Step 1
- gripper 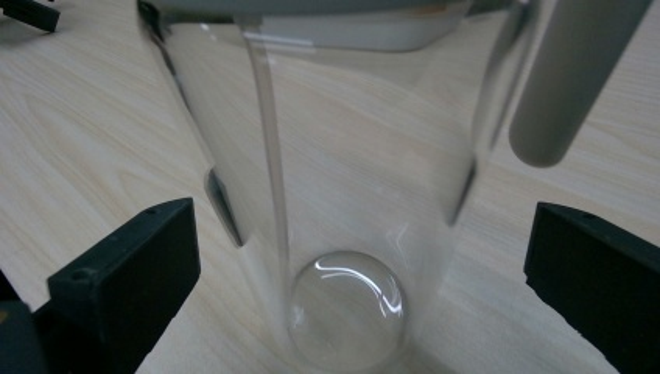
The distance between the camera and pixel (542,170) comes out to 18cm.
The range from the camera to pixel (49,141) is 22cm.
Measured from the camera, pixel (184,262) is 8cm away.
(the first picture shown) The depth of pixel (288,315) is 13cm.
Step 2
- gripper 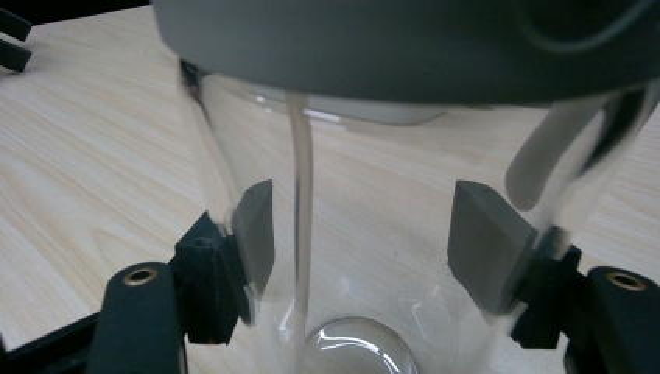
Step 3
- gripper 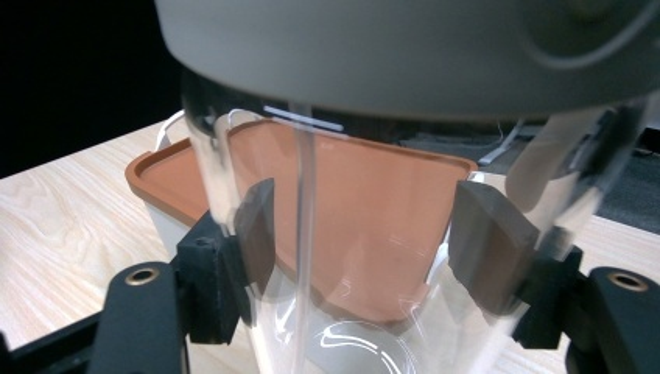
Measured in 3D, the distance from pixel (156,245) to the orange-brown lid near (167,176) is 10cm.
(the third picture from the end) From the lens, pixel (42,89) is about 27cm away.
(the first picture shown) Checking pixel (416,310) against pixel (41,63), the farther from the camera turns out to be pixel (41,63).
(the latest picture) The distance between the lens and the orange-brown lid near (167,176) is 28cm.
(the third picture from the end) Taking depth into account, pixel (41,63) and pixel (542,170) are 41cm apart.
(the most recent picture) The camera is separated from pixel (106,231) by 36cm.
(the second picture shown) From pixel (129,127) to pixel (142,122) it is 1cm.
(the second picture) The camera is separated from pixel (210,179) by 21cm.
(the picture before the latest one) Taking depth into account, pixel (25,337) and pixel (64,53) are 39cm apart.
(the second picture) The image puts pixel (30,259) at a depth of 16cm.
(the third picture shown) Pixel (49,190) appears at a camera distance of 42cm.
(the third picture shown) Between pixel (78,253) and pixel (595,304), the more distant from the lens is pixel (78,253).
